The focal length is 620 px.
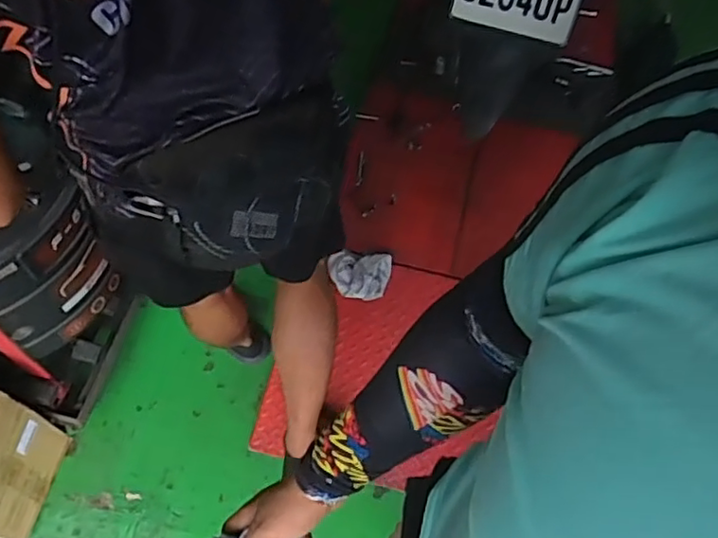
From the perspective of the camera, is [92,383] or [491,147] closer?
[92,383]

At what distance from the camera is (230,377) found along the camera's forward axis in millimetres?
1518

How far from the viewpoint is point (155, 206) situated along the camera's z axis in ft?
2.130

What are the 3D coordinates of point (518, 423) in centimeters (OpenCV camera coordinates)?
(6.9, 6.7, 26.9)

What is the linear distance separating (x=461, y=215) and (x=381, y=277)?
0.322 meters

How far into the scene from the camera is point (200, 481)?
4.609 ft

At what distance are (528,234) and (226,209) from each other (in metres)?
0.394

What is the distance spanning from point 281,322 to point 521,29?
0.738 metres

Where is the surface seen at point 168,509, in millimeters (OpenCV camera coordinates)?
(-420, 528, 1370)

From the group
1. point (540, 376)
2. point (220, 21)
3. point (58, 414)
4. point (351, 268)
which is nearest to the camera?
point (540, 376)

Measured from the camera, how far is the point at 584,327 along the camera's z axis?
0.791ft

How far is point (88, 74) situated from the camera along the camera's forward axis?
0.569 m

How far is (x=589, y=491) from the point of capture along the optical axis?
0.740 feet

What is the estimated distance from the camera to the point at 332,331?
1.161m

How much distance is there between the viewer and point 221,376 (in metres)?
1.515

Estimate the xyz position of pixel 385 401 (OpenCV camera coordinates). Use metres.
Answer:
(0.023, 0.114, 0.538)

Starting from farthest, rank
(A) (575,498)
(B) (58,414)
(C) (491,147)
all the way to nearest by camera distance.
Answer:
(C) (491,147), (B) (58,414), (A) (575,498)

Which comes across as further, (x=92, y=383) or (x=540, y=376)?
(x=92, y=383)

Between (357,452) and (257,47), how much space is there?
41.2 centimetres

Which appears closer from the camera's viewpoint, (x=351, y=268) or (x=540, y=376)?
(x=540, y=376)

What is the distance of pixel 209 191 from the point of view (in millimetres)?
661

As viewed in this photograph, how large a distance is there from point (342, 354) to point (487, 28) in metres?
0.781

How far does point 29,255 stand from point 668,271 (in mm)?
1063
